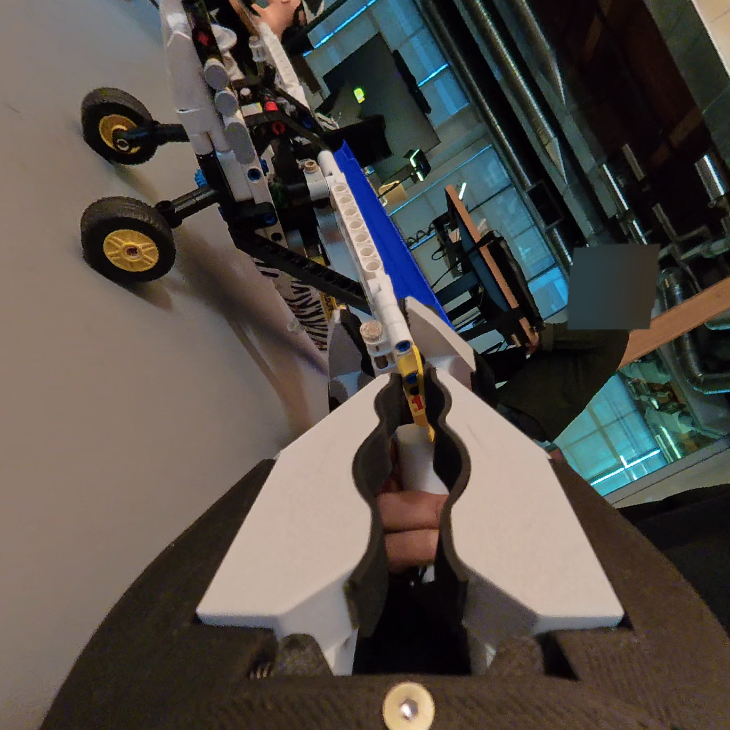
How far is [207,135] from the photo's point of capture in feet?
0.634

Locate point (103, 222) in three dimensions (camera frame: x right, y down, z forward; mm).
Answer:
(-91, -48, 173)

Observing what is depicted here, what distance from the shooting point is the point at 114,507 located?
127 millimetres

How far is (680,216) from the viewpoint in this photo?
3883mm

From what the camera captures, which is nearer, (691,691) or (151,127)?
(691,691)

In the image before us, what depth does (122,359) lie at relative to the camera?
166 millimetres

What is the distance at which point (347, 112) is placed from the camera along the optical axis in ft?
12.184

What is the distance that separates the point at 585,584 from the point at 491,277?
1.905 m

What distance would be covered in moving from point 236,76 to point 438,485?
0.200 metres

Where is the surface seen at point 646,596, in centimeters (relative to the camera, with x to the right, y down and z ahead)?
(4.4, 3.6, 5.8)

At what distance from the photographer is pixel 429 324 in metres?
0.169

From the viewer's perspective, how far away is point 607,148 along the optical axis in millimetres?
4368

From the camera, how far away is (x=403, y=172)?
171.91 inches

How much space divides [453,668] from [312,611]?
0.184 m

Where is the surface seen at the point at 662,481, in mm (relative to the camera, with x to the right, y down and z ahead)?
(2680, 1053, 3451)

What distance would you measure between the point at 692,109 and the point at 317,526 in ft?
14.735

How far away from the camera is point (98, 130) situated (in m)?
0.235

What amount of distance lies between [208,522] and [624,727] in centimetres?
7.1

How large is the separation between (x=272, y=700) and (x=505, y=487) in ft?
0.178
